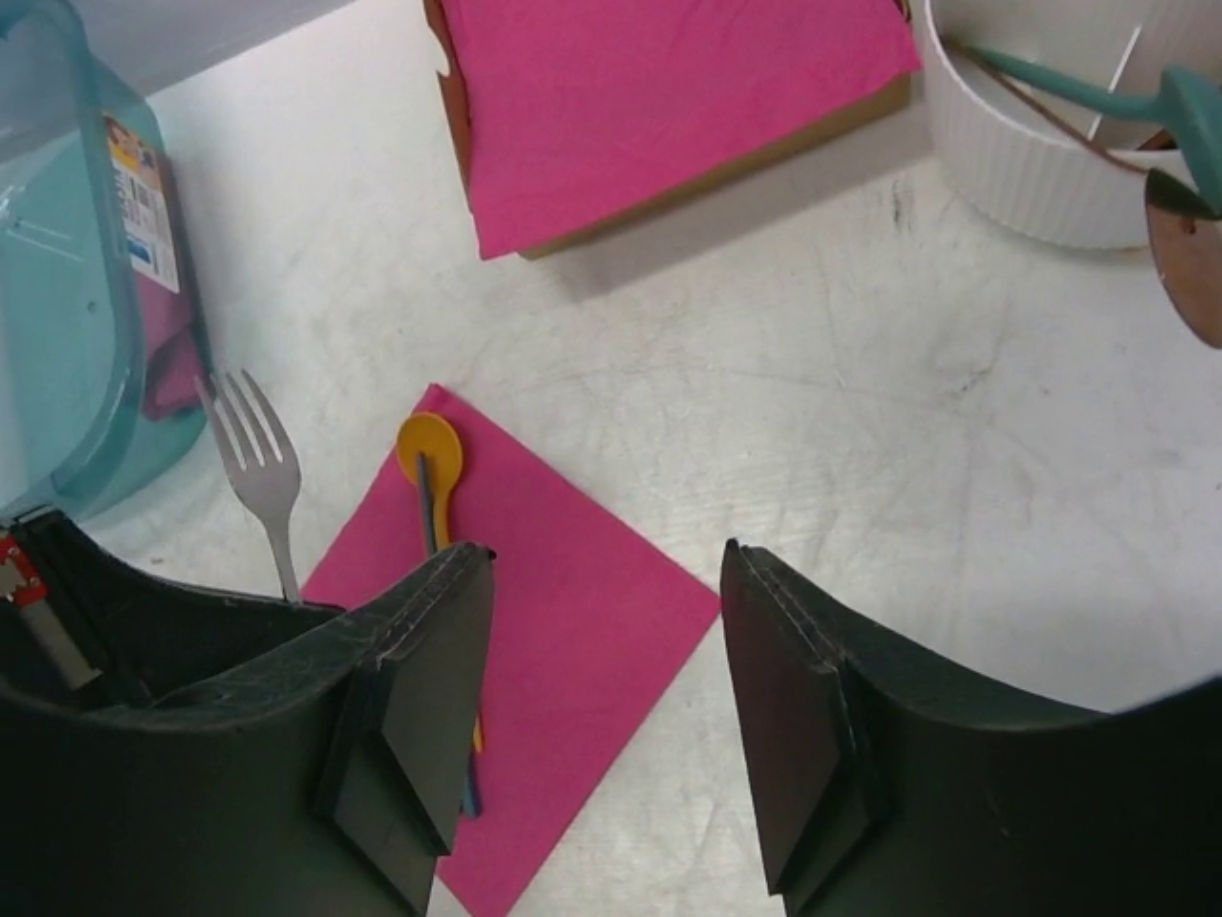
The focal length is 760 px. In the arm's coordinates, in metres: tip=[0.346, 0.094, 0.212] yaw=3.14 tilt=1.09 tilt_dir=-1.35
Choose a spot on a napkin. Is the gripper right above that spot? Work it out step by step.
Napkin: pixel (600, 619)
Going straight down, the gripper lands at: (778, 571)
Error right in the image ≈ -0.086 m
Error up in the image ≈ -0.022 m
Image right, in the arm's axes = (cos(yaw), sin(yaw)) = (cos(3.14), sin(3.14)) = (-1.000, 0.002)
Image up, in the arm's axes = (-sin(yaw), cos(yaw)) = (-0.002, -1.000)
Move = error right × image right + error up × image up = -0.086 × (-1.000, 0.002) + (-0.022) × (-0.002, -1.000) = (0.086, 0.022) m
New position = tip + move = (0.346, 0.094) + (0.086, 0.022) = (0.432, 0.116) m
Distance to move = √(0.086² + 0.022²) = 0.089 m
Lined up (within 0.02 m)? 0.089 ≥ 0.02, so no
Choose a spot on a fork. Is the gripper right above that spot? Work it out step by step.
Fork: pixel (264, 478)
Going straight down, the gripper lands at: (778, 571)
Error right in the image ≈ -0.163 m
Error up in the image ≈ 0.033 m
Image right, in the arm's axes = (cos(yaw), sin(yaw)) = (cos(3.14), sin(3.14)) = (-1.000, 0.002)
Image up, in the arm's axes = (-sin(yaw), cos(yaw)) = (-0.002, -1.000)
Move = error right × image right + error up × image up = -0.163 × (-1.000, 0.002) + 0.033 × (-0.002, -1.000) = (0.163, -0.033) m
New position = tip + move = (0.346, 0.094) + (0.163, -0.033) = (0.509, 0.061) m
Distance to move = √(0.163² + (-0.033)²) = 0.166 m
Lined up (within 0.02 m)? 0.166 ≥ 0.02, so no
